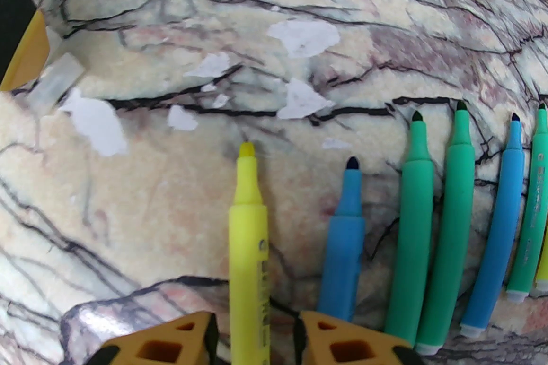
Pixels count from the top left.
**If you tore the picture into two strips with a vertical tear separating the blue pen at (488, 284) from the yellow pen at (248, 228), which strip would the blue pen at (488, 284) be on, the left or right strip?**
Right.

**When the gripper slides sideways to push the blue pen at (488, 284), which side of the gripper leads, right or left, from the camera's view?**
Right.

